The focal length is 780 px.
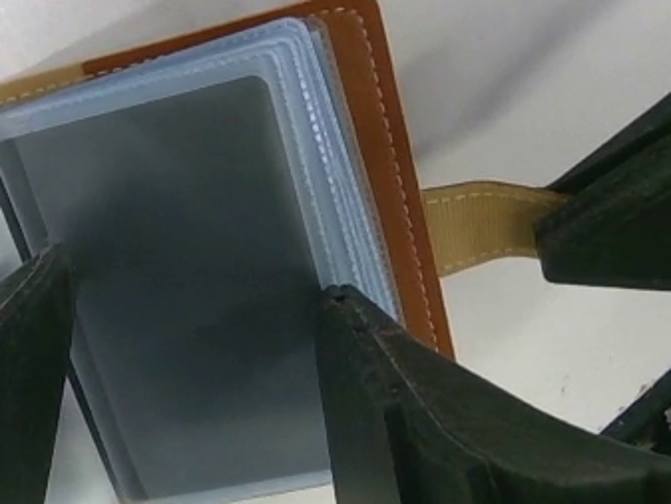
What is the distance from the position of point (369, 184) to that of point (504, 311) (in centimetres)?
8.8

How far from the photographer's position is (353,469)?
0.116 m

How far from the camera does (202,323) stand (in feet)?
0.511

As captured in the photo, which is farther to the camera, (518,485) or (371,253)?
(371,253)

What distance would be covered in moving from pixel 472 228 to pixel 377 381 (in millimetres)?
69

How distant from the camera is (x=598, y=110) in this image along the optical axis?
0.225 metres

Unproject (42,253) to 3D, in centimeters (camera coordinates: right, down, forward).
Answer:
(-5.6, 0.1, 14.5)

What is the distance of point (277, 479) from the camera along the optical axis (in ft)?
0.555

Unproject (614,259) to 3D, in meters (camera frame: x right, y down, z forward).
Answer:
(0.050, 0.001, 0.151)

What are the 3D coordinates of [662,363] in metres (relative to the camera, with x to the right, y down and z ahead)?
(0.101, 0.035, 0.263)

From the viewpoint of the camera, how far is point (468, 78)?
202mm

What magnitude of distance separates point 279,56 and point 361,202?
0.107 ft

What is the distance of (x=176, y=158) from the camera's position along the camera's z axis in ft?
0.474

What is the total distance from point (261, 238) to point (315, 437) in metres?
0.045

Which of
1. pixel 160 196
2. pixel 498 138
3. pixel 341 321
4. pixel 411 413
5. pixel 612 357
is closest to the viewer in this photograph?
pixel 411 413

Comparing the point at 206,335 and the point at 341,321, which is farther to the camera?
the point at 206,335

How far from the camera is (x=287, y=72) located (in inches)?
5.46

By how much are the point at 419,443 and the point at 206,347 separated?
0.085 metres

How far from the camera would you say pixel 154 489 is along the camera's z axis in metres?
0.169

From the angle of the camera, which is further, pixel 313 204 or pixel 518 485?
pixel 313 204

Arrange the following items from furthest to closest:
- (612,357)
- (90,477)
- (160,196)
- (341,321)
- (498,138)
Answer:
(612,357)
(498,138)
(90,477)
(160,196)
(341,321)

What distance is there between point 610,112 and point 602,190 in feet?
0.299

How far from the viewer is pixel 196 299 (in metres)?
0.154
